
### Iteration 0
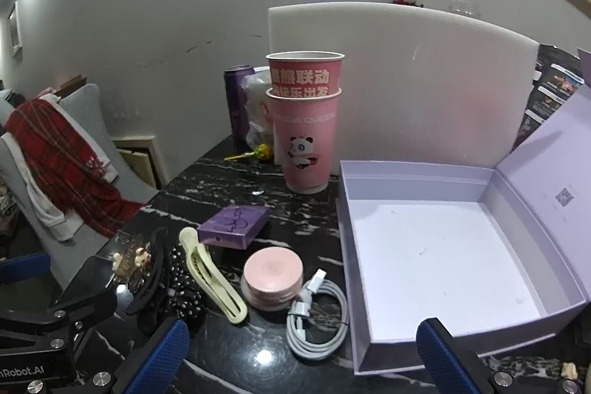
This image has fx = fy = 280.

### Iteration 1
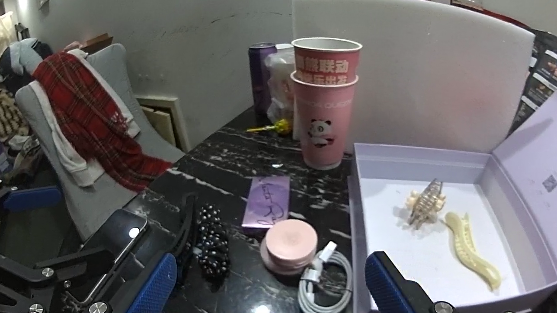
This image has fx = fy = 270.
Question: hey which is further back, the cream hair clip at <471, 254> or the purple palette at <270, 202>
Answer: the purple palette

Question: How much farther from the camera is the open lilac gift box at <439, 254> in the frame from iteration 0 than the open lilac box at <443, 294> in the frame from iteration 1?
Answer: 6.5 cm

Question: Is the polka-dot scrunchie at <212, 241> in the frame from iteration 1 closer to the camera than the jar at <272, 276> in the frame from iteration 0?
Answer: no

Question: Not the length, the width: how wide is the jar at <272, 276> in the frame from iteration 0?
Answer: about 5.2 cm

